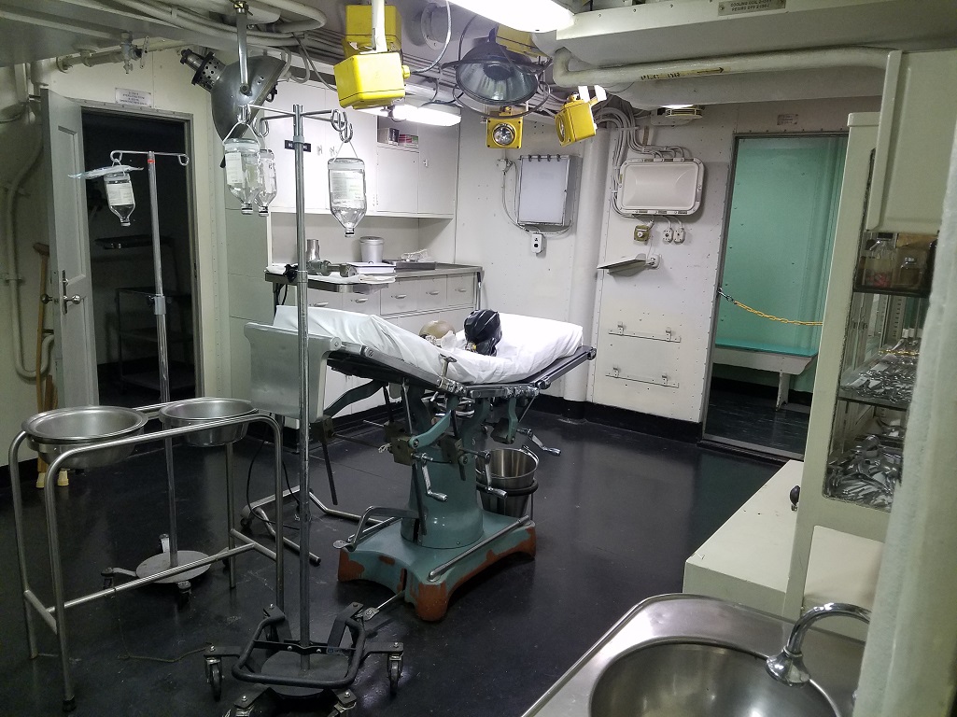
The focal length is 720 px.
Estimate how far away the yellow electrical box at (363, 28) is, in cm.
247.0
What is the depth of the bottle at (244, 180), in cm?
178.5
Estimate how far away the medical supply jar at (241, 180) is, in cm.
178.5
